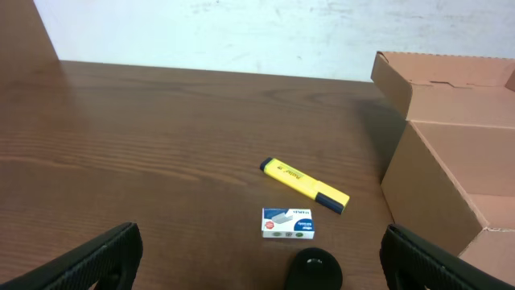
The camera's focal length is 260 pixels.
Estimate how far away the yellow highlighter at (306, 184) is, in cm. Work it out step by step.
Physical size ≈ 11.3 cm
Opposite edges: (264, 162), (345, 205)
Size in pixels = √((345 − 264)² + (205 − 162)²) = 92 px
Depth = focal length × physical size / size in pixels = 260 × 11.3 / 92 = 31.9 cm
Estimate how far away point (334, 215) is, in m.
0.296
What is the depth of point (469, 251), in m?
0.187
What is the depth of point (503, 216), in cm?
30.0
